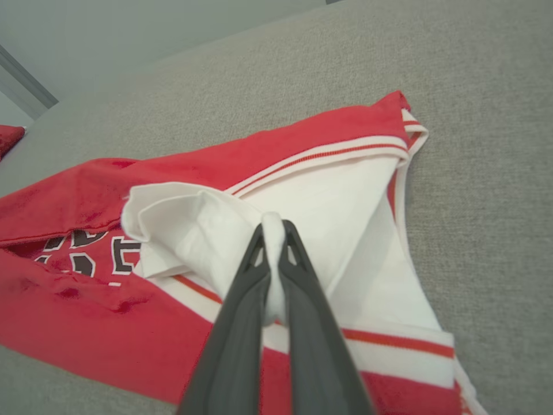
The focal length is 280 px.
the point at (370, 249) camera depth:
126 millimetres
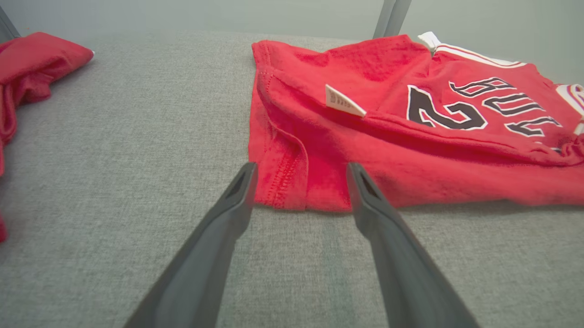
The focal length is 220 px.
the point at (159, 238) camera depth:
118 millimetres
